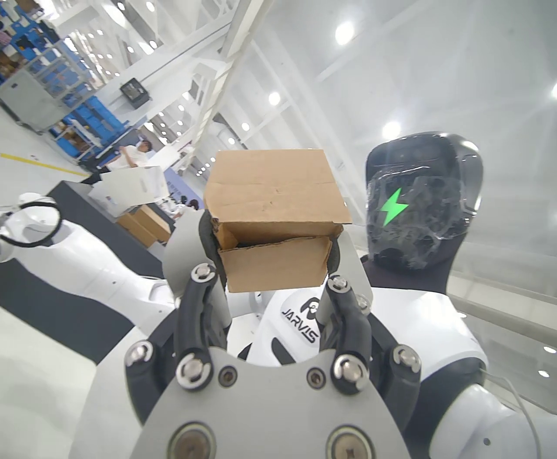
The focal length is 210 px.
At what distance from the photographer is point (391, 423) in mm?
49

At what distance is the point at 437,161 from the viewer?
27.3cm

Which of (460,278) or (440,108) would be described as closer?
(440,108)

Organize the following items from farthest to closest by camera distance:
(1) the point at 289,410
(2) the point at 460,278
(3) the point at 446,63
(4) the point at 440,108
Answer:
1. (2) the point at 460,278
2. (4) the point at 440,108
3. (3) the point at 446,63
4. (1) the point at 289,410

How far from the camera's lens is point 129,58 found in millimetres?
6079

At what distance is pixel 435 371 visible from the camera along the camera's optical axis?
7.80 inches

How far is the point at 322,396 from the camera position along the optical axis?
5.4 centimetres

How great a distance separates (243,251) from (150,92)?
7.904 m

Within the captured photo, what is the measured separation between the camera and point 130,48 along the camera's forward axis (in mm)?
5950

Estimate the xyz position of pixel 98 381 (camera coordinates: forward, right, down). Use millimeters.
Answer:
(1252, -1129, 972)

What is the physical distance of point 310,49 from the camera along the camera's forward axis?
532.1cm

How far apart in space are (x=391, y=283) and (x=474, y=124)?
6.201m

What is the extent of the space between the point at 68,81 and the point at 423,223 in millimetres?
7225

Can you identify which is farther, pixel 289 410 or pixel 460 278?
pixel 460 278

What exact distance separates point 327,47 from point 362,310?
700.1cm

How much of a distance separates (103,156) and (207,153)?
401.0 cm

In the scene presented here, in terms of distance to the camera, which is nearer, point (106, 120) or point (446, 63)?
point (446, 63)

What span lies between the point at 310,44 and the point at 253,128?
376.6 centimetres

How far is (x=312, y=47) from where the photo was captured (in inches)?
206.79

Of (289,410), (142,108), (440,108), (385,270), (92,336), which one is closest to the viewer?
(289,410)

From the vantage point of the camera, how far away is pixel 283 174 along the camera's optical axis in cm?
13.2

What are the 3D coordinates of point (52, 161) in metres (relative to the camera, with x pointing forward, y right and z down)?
(3.913, -4.464, -1.454)

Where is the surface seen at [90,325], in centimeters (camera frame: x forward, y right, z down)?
(97.9, -90.4, 46.6)
